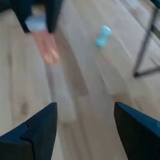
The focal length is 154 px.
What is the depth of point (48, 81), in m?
0.39
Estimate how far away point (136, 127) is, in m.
0.08
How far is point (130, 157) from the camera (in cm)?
8.5
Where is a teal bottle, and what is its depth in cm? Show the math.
Location: (103, 36)
Opposite edges: (98, 47), (108, 27)
Apparent size = √((108 - 98)² + (47 - 27)²) = 22 px
Physical size ≈ 6.5 cm
Distance = focal length · physical size / apparent size = 154 · 6.5 / 22 = 45.5 cm
